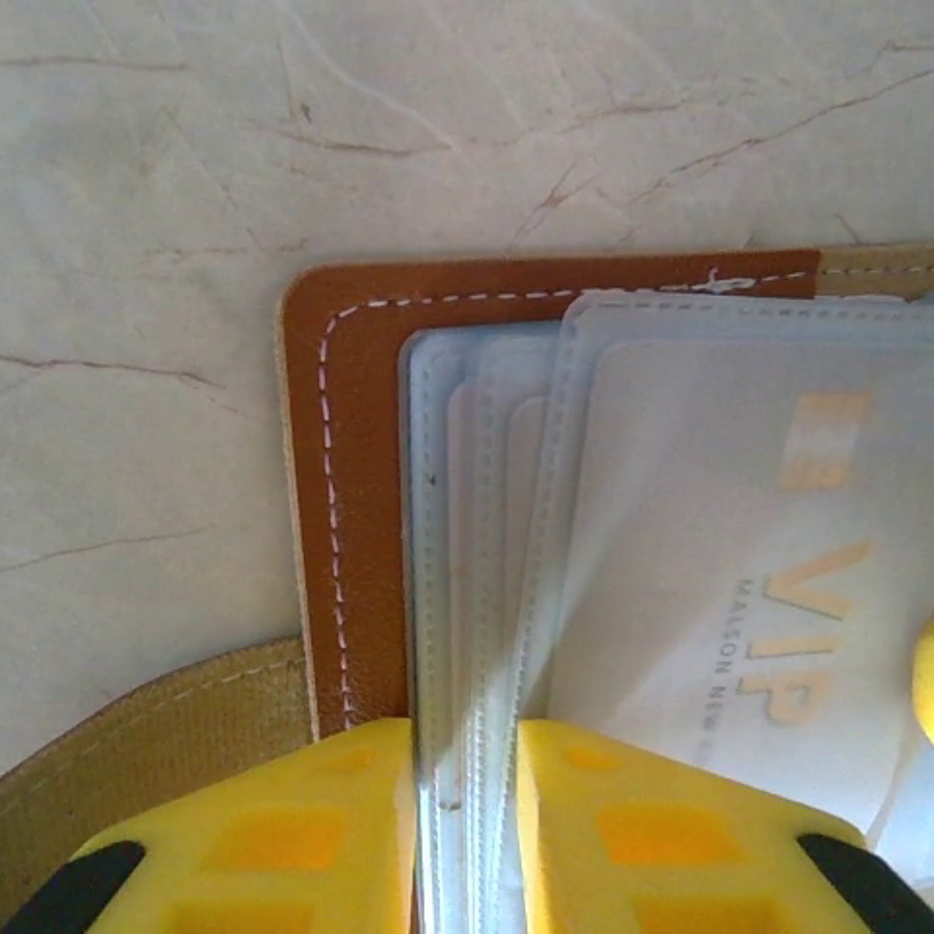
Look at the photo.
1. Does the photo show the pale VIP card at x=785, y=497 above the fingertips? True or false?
True.
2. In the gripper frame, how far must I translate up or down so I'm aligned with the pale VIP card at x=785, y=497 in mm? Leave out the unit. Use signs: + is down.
-34
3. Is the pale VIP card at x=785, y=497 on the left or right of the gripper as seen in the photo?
right
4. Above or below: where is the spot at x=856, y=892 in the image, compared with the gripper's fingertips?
Below.
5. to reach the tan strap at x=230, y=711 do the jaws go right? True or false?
False.
